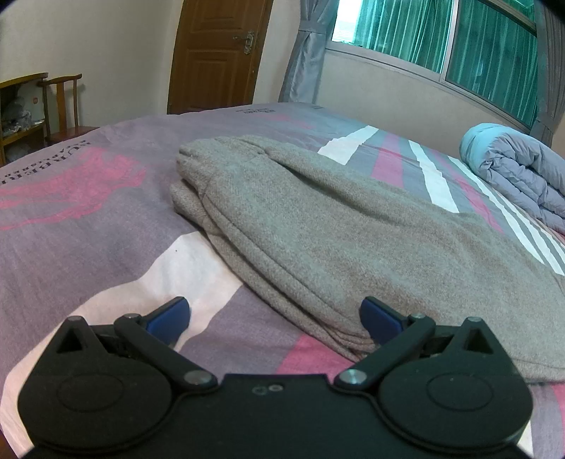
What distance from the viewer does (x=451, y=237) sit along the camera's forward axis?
19.5cm

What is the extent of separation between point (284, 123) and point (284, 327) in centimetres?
54.5

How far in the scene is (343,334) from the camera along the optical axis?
0.410ft

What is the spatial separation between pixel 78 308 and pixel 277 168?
174 millimetres

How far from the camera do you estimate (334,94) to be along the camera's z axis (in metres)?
1.47

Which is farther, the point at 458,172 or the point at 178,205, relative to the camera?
the point at 458,172

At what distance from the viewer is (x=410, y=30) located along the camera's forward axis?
1.14m

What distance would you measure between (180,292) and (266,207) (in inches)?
3.04

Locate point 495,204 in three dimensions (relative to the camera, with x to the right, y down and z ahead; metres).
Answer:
(0.510, -0.078, 0.454)

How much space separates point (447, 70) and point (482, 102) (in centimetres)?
31.0

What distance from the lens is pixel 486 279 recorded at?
0.17 metres

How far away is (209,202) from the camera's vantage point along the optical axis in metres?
0.17

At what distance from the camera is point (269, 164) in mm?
209

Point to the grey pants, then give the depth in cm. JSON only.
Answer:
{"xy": [335, 226], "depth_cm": 18.3}

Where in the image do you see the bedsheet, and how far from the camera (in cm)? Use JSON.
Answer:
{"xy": [88, 219], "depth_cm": 16.2}

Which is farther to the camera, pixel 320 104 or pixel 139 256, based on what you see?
pixel 320 104

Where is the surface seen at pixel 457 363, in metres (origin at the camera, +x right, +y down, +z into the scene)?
(0.051, 0.035, 0.055)

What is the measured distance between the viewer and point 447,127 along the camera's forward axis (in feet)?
4.28
